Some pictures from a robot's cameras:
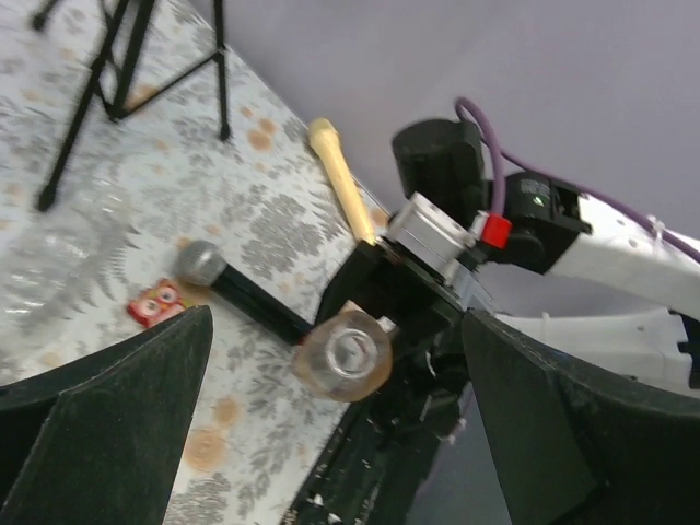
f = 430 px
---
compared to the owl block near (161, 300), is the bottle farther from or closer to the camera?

Closer

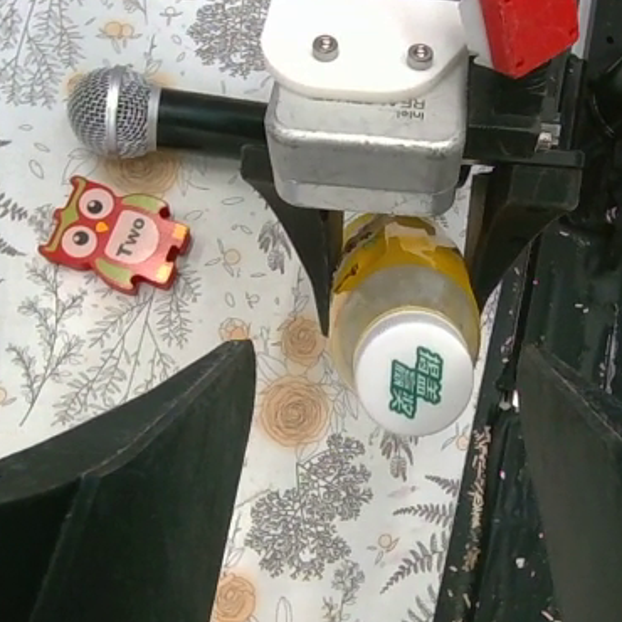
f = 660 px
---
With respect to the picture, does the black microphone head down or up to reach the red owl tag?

Down

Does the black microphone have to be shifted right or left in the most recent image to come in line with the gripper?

Right

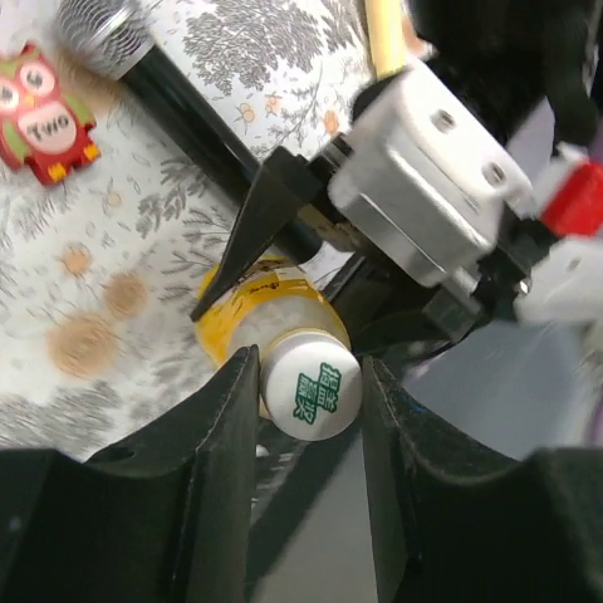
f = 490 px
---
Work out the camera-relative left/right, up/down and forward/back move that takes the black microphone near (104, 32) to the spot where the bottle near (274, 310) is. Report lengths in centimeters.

Right by 10.4 centimetres, down by 15.6 centimetres, back by 9.6 centimetres

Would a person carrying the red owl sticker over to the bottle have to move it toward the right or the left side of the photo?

Right

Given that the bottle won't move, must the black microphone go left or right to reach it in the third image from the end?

Right

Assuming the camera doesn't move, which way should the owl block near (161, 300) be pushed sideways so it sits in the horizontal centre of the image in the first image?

Right

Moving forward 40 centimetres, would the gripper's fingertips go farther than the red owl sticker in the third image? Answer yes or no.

Yes

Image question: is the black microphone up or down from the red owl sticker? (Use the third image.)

Up

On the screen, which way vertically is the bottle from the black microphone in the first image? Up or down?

Down

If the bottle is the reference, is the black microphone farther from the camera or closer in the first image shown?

Farther

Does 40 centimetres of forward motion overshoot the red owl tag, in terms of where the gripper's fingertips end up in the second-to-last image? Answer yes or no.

Yes

